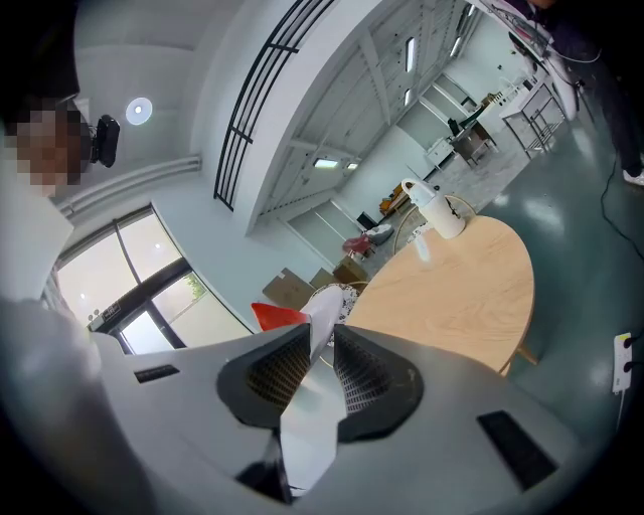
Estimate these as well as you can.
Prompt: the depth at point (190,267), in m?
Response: 2.116 m

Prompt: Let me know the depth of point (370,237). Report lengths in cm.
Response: 420.2 cm

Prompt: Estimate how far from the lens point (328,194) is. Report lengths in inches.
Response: 223.0 in

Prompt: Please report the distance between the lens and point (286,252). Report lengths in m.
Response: 3.217 m

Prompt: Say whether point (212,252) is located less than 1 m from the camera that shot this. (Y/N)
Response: N

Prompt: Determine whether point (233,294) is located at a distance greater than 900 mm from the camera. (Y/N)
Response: Y

